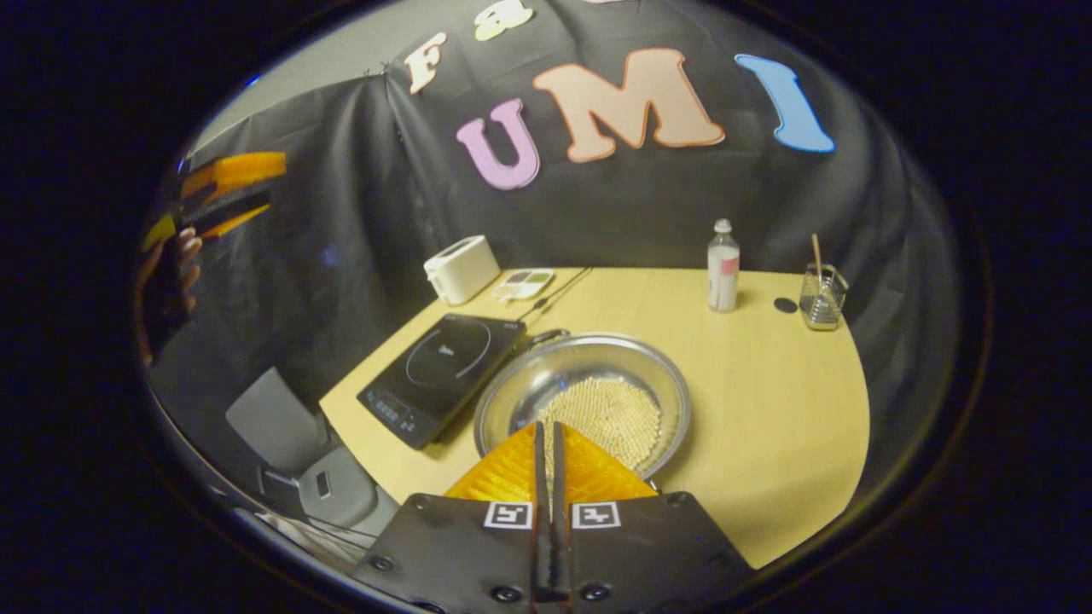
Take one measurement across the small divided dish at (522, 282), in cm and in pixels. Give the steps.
Physical span ≈ 17.7 cm
Edges: (495, 289), (553, 279)
Span in pixels = sqrt((553 - 495)^2 + (289 - 279)^2) = 59 px
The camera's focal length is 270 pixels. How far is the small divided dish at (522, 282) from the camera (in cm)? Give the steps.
Distance from the camera = focal length * physical span / span in pixels = 270 * 17.7 / 59 = 81.0 cm
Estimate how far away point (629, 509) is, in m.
0.061
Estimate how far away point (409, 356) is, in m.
0.512
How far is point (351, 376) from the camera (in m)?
0.605
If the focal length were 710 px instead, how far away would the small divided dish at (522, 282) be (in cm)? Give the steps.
Distance from the camera = focal length * physical span / span in pixels = 710 * 17.7 / 59 = 213.0 cm
